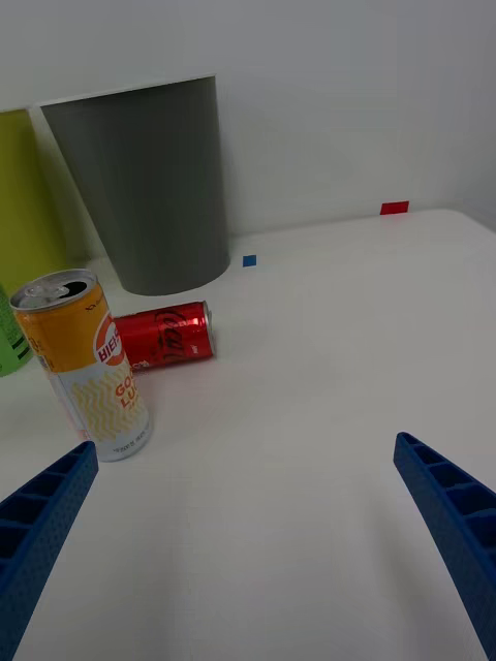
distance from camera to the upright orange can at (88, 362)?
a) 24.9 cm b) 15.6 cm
a)
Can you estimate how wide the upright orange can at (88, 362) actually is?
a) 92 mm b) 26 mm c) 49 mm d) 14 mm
c)
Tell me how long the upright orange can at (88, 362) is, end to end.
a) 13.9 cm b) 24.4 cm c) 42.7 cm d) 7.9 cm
a)
